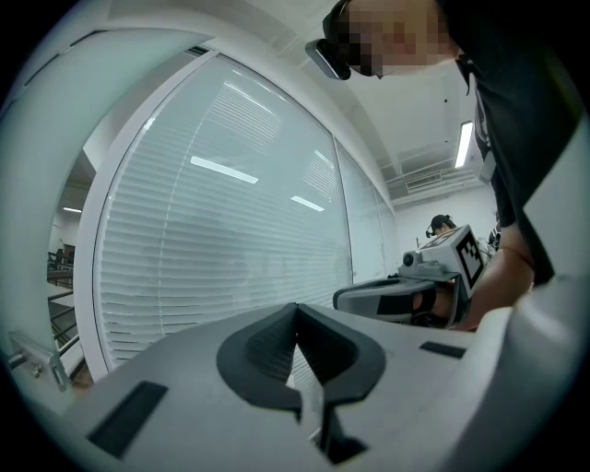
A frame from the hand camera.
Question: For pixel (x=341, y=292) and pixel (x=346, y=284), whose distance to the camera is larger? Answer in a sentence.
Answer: Pixel (x=346, y=284) is the farther one.

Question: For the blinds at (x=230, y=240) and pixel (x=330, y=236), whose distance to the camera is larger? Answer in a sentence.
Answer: Pixel (x=330, y=236) is the farther one.

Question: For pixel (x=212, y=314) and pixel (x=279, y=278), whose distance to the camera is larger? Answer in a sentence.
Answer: Pixel (x=279, y=278) is the farther one.

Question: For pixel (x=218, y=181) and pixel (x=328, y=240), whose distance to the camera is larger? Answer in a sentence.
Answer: Pixel (x=328, y=240) is the farther one.

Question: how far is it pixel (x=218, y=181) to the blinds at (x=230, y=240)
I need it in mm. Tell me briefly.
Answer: Approximately 192 millimetres.

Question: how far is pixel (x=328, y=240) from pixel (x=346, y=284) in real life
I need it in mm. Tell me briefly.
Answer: About 298 millimetres, straight-line.

